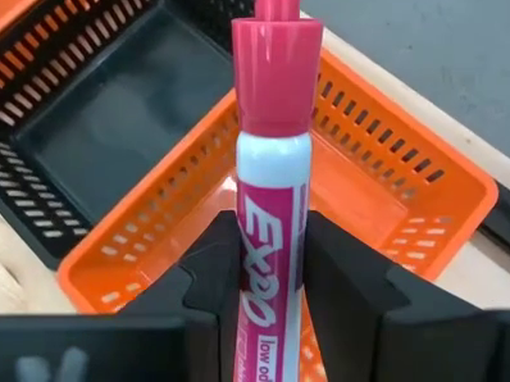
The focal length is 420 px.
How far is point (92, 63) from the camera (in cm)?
25.4
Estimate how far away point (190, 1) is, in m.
0.24
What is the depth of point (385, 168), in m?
0.21
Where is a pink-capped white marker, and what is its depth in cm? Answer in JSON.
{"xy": [269, 177], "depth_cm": 8.5}
